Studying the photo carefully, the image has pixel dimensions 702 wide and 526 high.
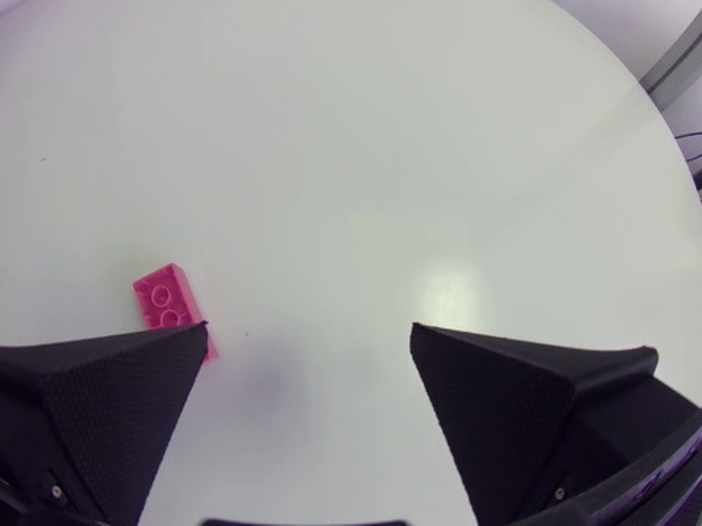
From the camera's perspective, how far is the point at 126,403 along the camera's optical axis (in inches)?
2.33

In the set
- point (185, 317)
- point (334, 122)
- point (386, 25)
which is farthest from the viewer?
point (386, 25)

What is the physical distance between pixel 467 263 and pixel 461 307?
3.1cm

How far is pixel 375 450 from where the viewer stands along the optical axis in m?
0.19

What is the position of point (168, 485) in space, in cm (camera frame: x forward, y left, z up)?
(16.5, 11.9, -15.7)

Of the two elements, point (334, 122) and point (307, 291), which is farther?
point (334, 122)

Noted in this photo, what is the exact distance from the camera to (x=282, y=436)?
18.6 centimetres

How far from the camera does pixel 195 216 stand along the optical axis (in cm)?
21.0

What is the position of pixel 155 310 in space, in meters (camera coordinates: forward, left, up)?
(0.177, 0.118, -0.031)

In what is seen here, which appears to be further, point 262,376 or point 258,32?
point 258,32

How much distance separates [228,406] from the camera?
0.19 metres

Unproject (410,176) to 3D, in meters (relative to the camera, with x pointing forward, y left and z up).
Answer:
(0.236, -0.044, 0.063)

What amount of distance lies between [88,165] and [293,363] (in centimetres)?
23.4

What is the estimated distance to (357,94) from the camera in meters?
0.25

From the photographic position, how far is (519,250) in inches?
9.21

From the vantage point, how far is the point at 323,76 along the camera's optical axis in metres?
0.25

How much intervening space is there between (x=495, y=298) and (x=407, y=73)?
20.4cm

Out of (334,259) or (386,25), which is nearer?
(334,259)

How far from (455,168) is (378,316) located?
5.04 inches

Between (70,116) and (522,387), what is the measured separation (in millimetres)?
385

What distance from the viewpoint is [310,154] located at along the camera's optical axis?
0.23m

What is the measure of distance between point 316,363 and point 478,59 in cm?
32.4

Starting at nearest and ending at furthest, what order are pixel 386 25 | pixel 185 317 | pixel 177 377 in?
pixel 177 377, pixel 185 317, pixel 386 25
